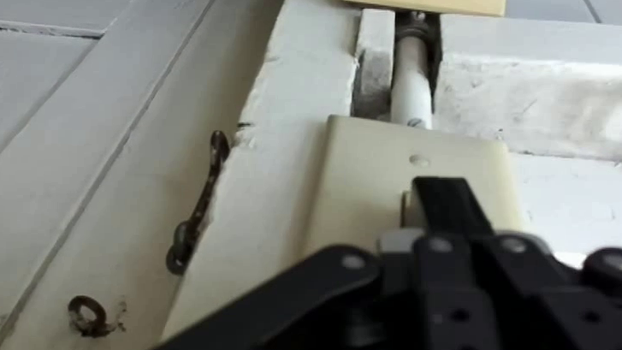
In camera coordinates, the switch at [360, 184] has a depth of 8.1 inches.
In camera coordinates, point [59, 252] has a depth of 10.6 inches.
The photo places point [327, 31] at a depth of 12.3 inches.
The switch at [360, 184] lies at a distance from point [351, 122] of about 1.4 inches.
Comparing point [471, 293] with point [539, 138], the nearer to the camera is point [471, 293].
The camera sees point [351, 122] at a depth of 9.2 inches.
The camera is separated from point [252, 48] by 16.9 inches.
